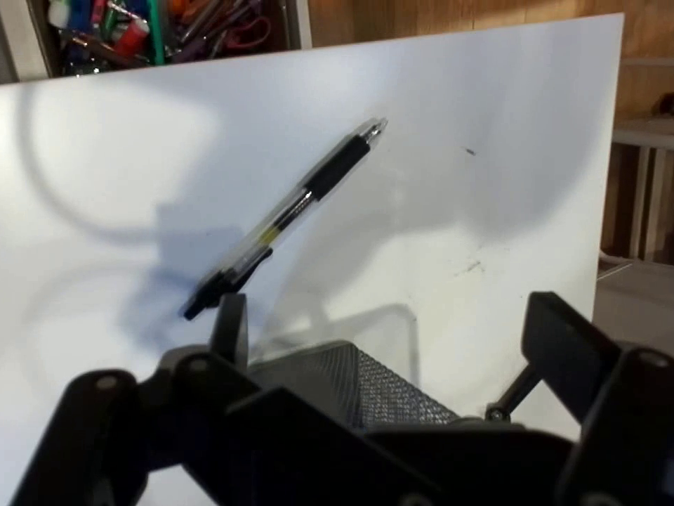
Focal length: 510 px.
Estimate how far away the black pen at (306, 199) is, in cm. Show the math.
Real span ≈ 14.5 cm
Endpoints: (186, 318), (386, 121)
Apparent span = sqrt((386 - 186)^2 + (318 - 121)^2) = 281 px
Depth = focal length * real span / apparent span = 510 * 14.5 / 281 = 26.3 cm
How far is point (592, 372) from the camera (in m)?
0.125
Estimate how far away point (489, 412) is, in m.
0.356
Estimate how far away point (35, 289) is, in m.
0.239
